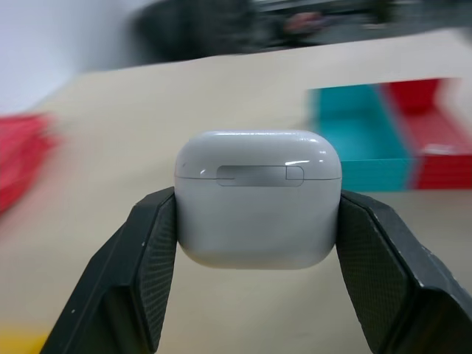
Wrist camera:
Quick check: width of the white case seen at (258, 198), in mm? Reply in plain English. The breadth of the white case seen at (258, 198) is about 50 mm.
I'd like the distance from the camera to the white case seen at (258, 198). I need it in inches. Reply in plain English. Measured from the camera, the white case seen at (258, 198) is 3.4 in away.
